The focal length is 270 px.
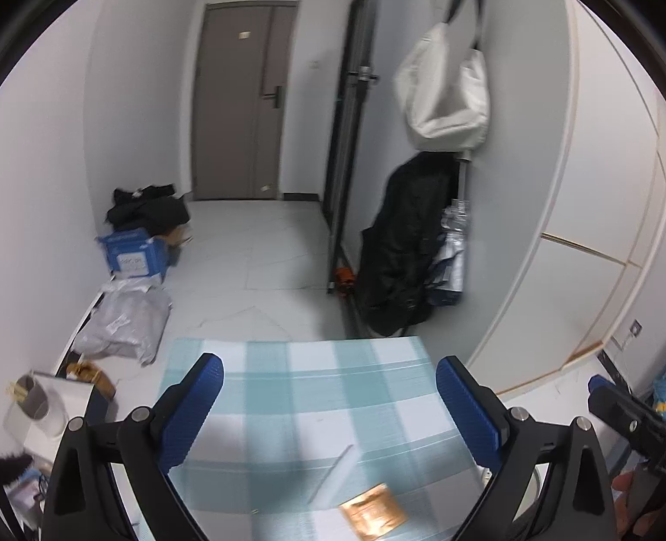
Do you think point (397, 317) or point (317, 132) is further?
point (317, 132)

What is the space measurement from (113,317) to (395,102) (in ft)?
4.189

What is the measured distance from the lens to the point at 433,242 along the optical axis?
20.50 inches

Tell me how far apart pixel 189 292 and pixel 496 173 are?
1.249 m

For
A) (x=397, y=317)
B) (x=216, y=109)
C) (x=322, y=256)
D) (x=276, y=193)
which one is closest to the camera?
(x=397, y=317)

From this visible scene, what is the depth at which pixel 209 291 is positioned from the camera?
1154 millimetres

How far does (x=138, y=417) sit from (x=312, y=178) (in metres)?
2.476

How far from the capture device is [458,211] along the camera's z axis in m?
0.491

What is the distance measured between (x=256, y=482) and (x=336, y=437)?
12.0 cm

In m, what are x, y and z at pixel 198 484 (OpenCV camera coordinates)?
(-0.155, 0.245, 0.203)

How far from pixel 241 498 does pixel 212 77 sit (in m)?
2.578

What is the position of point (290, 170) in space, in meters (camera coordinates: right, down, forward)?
(-0.377, -0.912, 2.283)

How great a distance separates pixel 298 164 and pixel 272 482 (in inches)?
93.76

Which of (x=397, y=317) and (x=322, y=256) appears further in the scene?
(x=322, y=256)

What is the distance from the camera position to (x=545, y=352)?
620 mm

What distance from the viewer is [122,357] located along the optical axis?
722 millimetres

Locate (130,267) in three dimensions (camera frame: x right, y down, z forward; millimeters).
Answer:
(-971, -29, 1011)

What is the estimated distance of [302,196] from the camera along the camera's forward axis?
243.1 cm

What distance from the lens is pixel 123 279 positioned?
1002 mm

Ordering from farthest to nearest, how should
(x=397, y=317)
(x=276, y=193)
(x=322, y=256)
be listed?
(x=276, y=193) > (x=322, y=256) > (x=397, y=317)

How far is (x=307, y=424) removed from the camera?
30.7 cm

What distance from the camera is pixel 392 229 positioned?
536 mm

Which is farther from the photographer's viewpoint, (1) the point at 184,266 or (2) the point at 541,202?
(1) the point at 184,266
